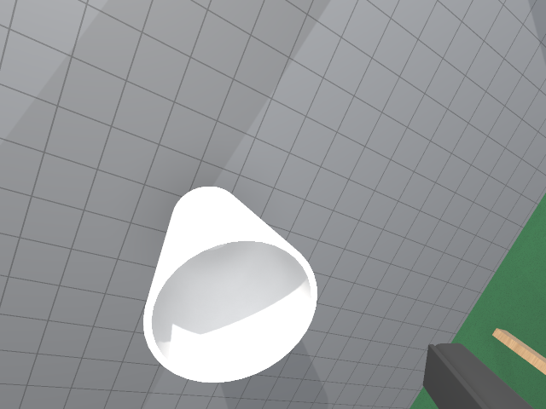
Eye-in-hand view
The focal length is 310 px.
How far laterally do the gripper fingers have to travel to be aligned with the spot at pixel column 261, row 319 in cm?
1.3 cm to the right.
Please estimate the fingertips' distance from the spot at pixel column 314, row 216. Give it in cm.
Approx. 18.8 cm.
Along the gripper's axis, how far is the spot at pixel column 261, row 319 ahead of the jaws in cm?
Approx. 8.3 cm.
